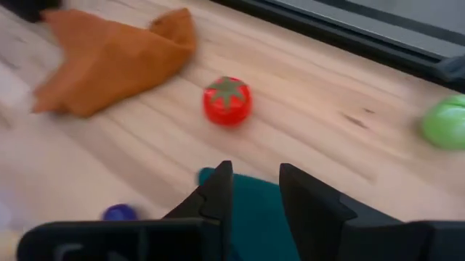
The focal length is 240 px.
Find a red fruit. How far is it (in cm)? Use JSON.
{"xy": [227, 94], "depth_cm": 24.0}
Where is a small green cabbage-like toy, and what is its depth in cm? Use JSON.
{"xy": [443, 124], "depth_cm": 21.7}
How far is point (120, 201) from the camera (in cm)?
26.3
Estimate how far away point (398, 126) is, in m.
0.25
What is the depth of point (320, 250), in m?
0.07
